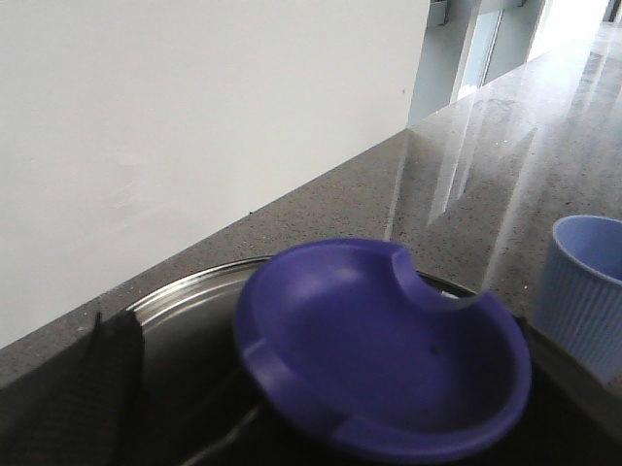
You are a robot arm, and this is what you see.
How far does the lid knob at (384, 349) lie from the point of view of this shot?
=> ~4.2 inches
If you want to line up with the lid knob at (384, 349), is it a left or a right move?
=> Right
